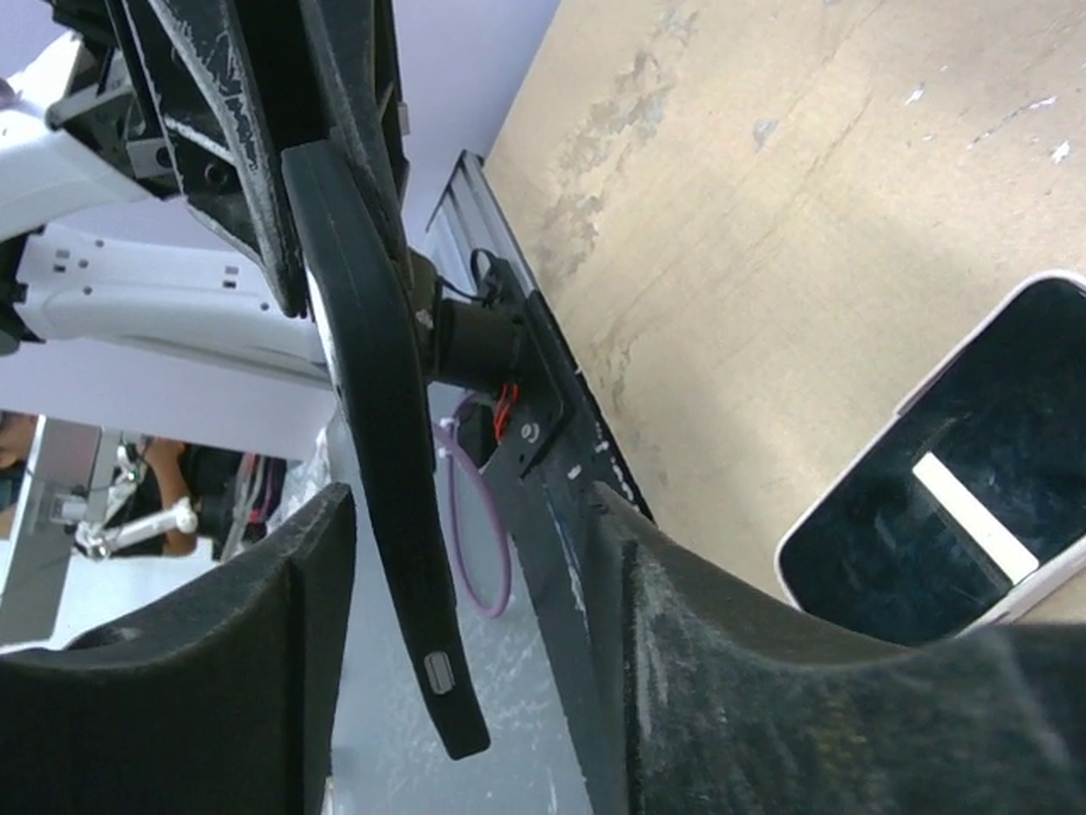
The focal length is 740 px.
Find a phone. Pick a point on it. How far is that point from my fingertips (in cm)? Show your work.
Where the fingertips would meet: at (467, 495), depth ≈ 15.0 cm
Phone: at (1018, 467), depth ≈ 22.9 cm
Forward = object depth − fingertip depth = 22.9 − 15.0 = 7.9 cm
Right of the fingertips ≈ 17.2 cm
Down from the fingertips ≈ 0.0 cm
Distance = √(forward² + right² + down²) = √(7.9² + 17.2² + 0.0²) = 18.9 cm
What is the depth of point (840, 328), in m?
0.314
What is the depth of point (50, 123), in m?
0.308
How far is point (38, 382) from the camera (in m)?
0.989
